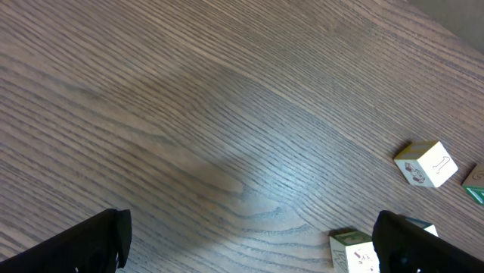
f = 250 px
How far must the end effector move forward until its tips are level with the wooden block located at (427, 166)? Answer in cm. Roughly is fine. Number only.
11
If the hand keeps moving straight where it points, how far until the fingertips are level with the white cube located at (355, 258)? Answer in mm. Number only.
63
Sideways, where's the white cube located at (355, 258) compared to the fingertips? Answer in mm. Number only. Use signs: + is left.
-91
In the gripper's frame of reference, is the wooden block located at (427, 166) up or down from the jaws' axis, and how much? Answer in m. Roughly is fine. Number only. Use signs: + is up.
-0.04
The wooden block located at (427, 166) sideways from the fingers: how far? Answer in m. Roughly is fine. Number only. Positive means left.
-0.16
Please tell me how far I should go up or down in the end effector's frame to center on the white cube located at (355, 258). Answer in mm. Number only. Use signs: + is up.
-101
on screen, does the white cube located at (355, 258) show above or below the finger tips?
below
